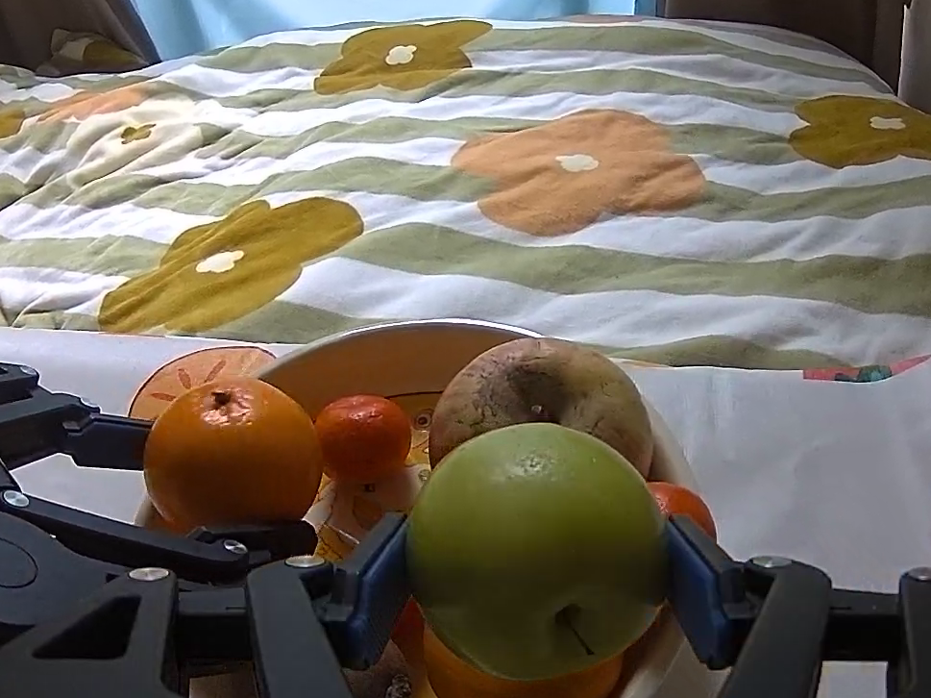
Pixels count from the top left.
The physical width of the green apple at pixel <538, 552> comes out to 47 mm.
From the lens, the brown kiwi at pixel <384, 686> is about 181 mm away.
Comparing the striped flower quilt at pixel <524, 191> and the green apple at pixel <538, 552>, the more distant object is the striped flower quilt.
